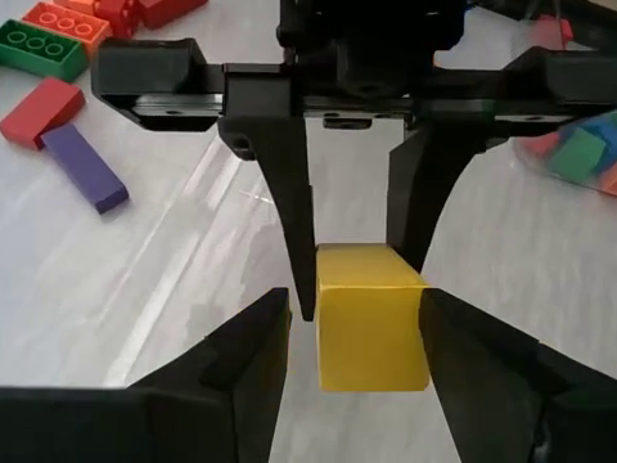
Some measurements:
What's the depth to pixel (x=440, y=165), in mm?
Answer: 146 millimeters
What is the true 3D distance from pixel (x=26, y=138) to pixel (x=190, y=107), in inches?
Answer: 8.7 inches
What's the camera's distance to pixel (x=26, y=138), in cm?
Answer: 29.8 centimeters
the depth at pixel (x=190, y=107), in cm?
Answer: 14.9 centimeters
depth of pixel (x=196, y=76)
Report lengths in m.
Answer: 0.135 meters
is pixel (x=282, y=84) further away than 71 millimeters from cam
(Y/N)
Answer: Y
